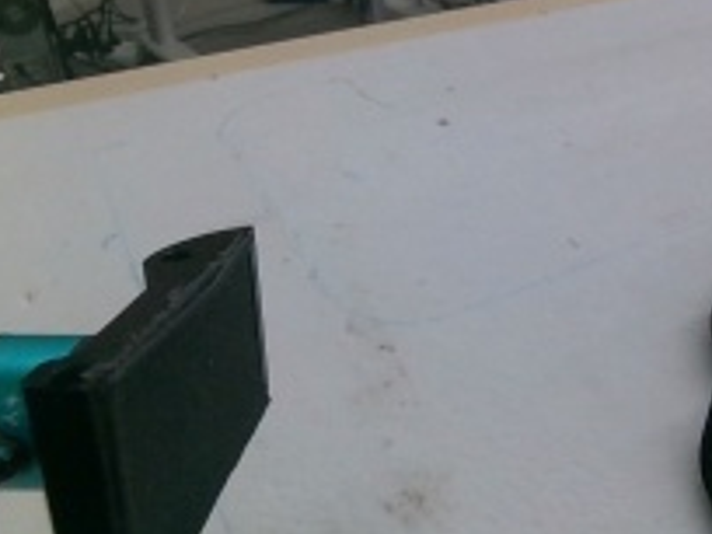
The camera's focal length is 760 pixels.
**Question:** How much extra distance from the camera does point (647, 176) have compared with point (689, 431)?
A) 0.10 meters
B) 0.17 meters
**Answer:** A

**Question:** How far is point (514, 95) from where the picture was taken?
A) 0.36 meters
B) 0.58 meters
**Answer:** A

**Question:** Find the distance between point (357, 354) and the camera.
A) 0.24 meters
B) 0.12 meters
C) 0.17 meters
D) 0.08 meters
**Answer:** A

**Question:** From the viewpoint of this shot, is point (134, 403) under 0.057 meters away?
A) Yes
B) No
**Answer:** B

